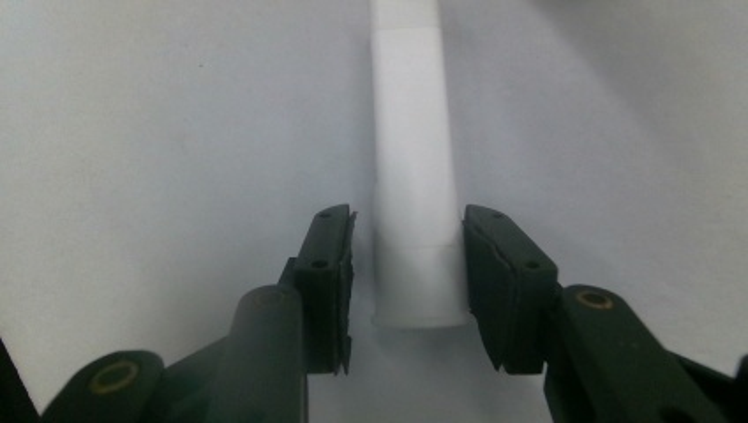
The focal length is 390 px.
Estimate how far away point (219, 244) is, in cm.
11.7
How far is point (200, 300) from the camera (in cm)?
11.5
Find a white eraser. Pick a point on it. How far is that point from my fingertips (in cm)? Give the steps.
Where the fingertips would meet: pixel (403, 233), depth ≈ 11.2 cm
White eraser: pixel (411, 177), depth ≈ 8.1 cm
Ahead = object depth - fingertip depth = 8.1 - 11.2 = -3.1 cm
Right of the fingertips ≈ -0.1 cm
Down from the fingertips ≈ -1.4 cm
Total distance = √(ahead² + right² + down²) = √((-3.1)² + (-0.1)² + (-1.4)²) = 3.4 cm
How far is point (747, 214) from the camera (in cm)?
11.2
